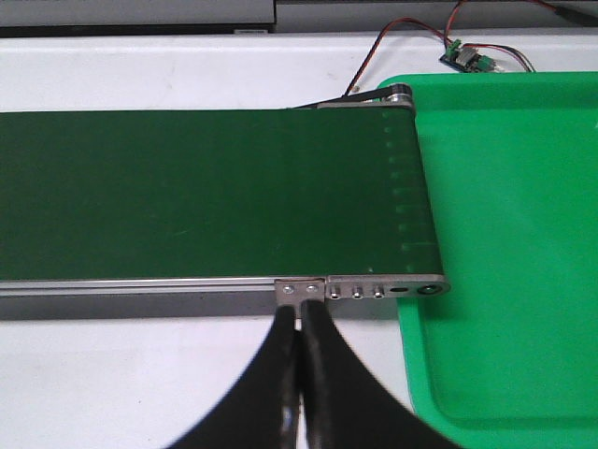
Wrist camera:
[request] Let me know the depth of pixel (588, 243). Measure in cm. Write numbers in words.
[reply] thirty-eight centimetres
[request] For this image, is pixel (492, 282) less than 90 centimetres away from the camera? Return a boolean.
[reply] true
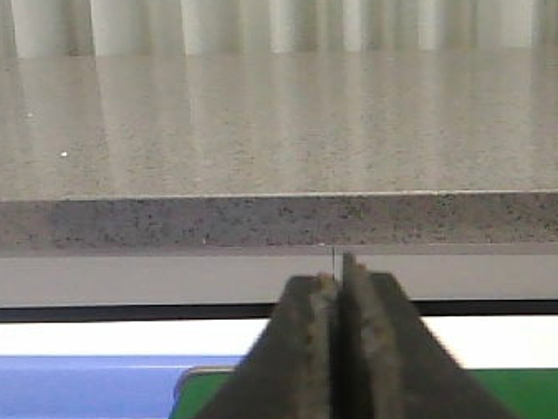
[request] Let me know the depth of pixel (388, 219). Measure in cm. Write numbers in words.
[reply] fifty-eight centimetres
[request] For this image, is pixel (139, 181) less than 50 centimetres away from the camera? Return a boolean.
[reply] false
